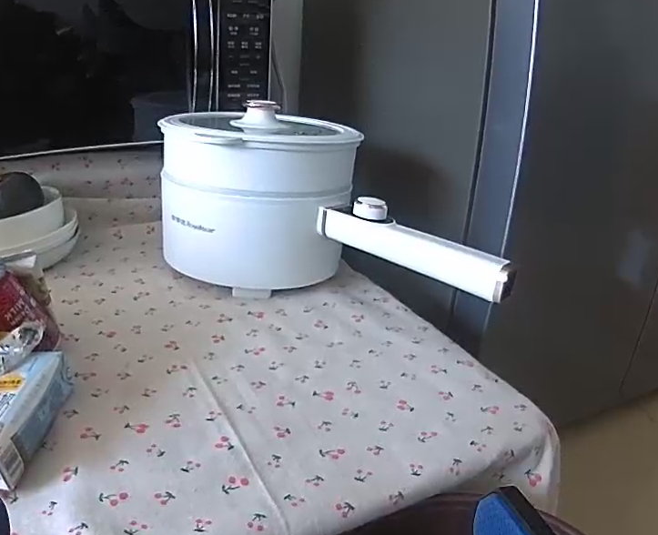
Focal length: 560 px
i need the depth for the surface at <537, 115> 0.577 meters
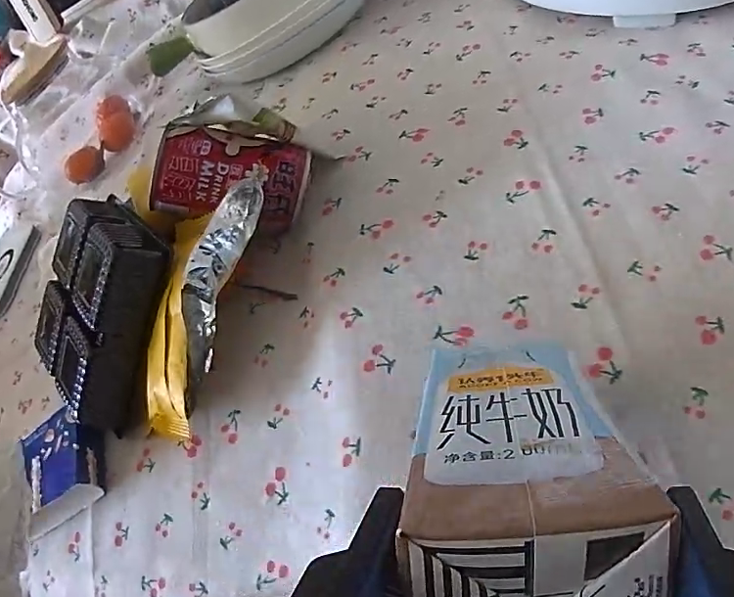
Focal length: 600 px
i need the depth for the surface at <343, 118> 0.397 meters
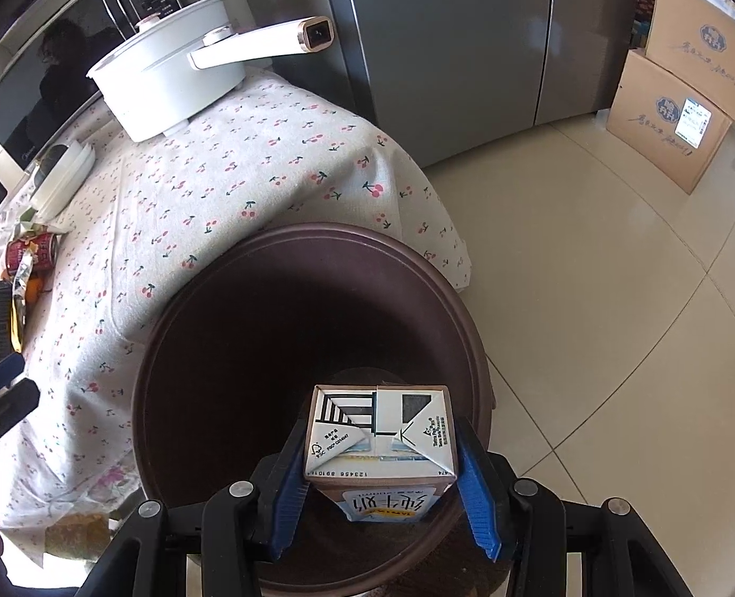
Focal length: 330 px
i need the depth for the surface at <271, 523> 0.062 meters
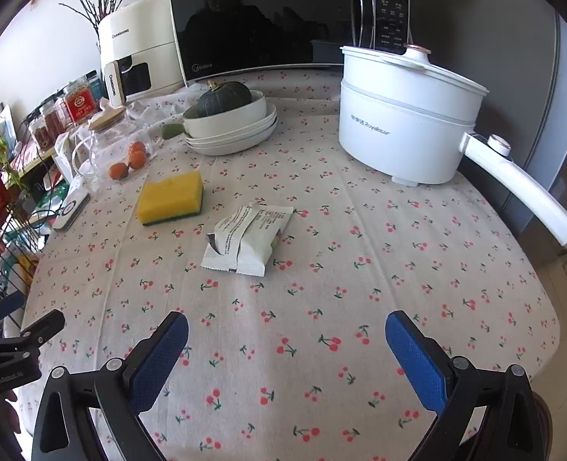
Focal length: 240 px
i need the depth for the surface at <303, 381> 0.150 meters
